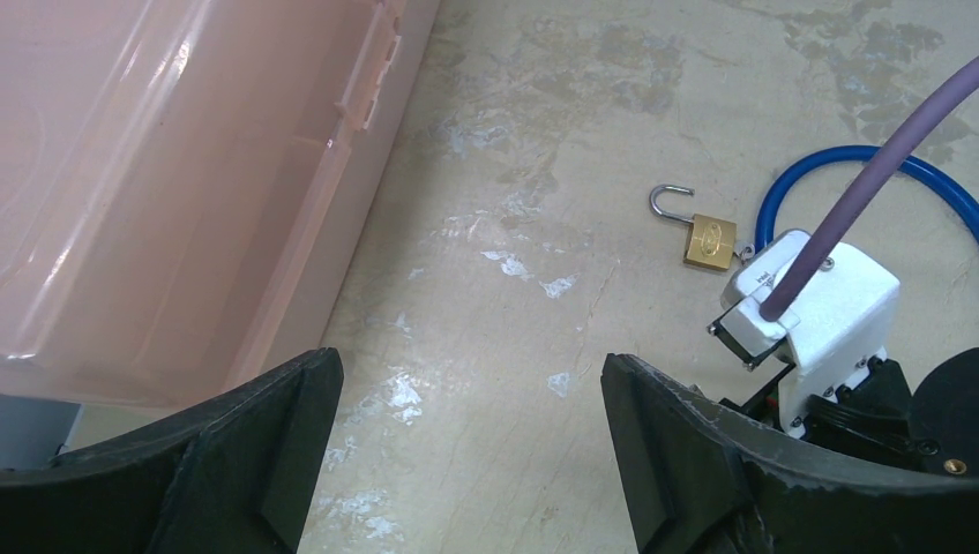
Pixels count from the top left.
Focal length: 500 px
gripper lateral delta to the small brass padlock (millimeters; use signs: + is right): 161
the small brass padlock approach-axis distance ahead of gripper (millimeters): 172
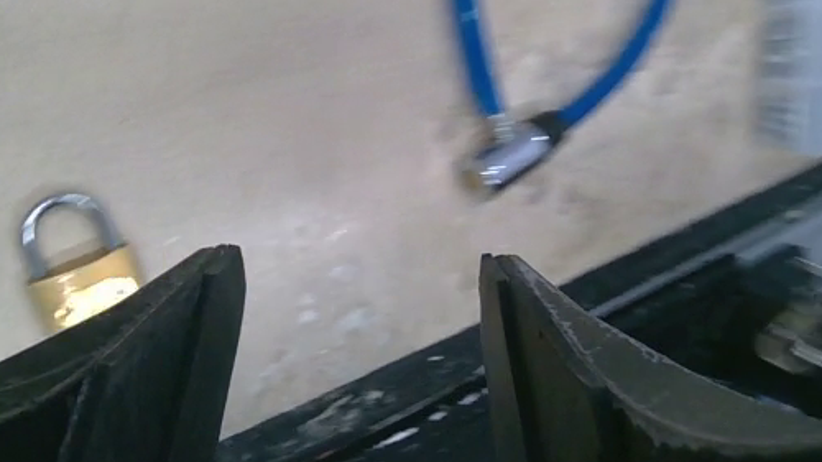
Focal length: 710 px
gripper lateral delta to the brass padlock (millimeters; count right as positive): -106
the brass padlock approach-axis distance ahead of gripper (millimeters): 53
